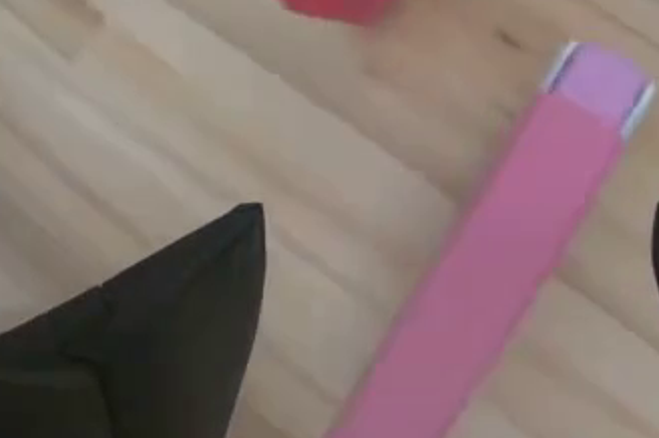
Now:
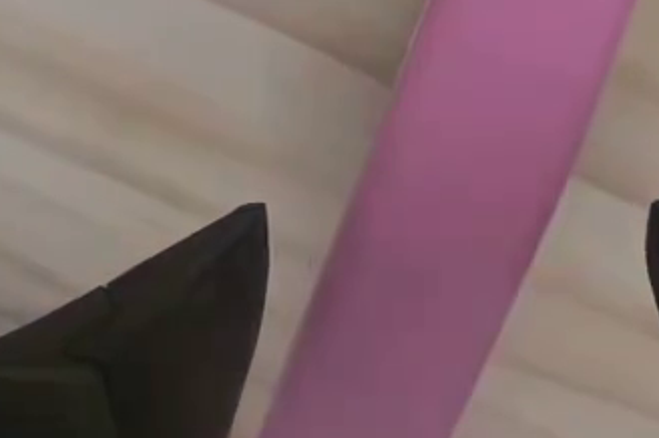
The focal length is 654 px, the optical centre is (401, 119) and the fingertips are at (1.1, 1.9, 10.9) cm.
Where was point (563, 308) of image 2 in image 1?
[552, 385]
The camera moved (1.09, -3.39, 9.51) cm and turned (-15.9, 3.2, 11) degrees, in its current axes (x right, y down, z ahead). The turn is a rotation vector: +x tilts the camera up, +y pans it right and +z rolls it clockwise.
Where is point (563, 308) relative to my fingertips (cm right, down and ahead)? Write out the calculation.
In image 1: (552, 385)
Lens distortion: small
With the camera's turn undone = (552, 385) rotated by (15.9, -3.2, -11) degrees = (533, 162)
Disparity in y = 162 - 308 = -146 px
Pixels from centre = 162 - 119 = 43 px
Depth = (focal length · move down - pixels from centre · move ahead) / disparity = (654 · (-3.39) - 43 · 9.51) / (-146) = (-2217.06 - 408.93) / (-146) = -2625.99 / (-146) = 18.0 cm
Right of the camera = (x - centre x) · depth / focal length = (563 - 401) · 18.0 / 654 = 4.5 cm
Down from the camera = (y - centre y) · depth / focal length = (308 - 119) · 18.0 / 654 = 5.2 cm
From the fingertips = (right, down, depth) - fingertips = (4.5, 5.2, 18.0) - (1.1, 1.9, 10.9) = (3.4, 3.3, 7.1) cm
If I closed now, would that point be between the fingertips? no
